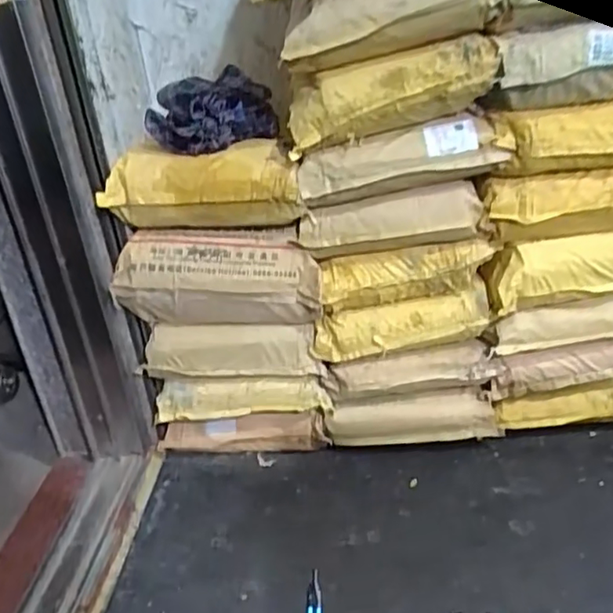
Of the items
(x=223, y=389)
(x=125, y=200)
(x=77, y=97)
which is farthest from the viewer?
(x=223, y=389)

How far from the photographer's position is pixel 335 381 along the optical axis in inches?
55.32

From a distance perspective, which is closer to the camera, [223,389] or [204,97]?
[204,97]

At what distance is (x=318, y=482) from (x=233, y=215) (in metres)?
0.635

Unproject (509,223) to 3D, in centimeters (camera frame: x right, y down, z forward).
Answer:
(42.8, -17.6, 126.9)

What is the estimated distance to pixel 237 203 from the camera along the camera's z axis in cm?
122.6

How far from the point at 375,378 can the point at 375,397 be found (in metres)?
0.053

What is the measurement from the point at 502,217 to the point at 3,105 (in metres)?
1.024

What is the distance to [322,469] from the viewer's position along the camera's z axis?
1419 mm

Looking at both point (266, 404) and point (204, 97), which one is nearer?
point (204, 97)

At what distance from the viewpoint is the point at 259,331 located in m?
1.383

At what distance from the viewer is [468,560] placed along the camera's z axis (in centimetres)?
117.7

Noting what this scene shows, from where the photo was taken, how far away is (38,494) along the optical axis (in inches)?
61.93

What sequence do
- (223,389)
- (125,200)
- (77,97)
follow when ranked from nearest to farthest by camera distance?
(77,97)
(125,200)
(223,389)

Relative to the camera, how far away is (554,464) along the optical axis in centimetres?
135.0

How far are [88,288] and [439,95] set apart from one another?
85.3 cm

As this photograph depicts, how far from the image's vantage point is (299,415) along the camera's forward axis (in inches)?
56.68

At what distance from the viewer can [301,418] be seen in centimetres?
144.0

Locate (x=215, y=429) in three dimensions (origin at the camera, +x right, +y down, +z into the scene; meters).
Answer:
(-0.221, 0.302, 1.470)

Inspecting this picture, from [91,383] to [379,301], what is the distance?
70.8cm

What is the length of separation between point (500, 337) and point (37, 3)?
3.699 feet

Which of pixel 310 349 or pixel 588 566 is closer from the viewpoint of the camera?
pixel 588 566

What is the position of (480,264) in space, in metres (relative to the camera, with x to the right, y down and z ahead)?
(0.383, -0.092, 1.319)
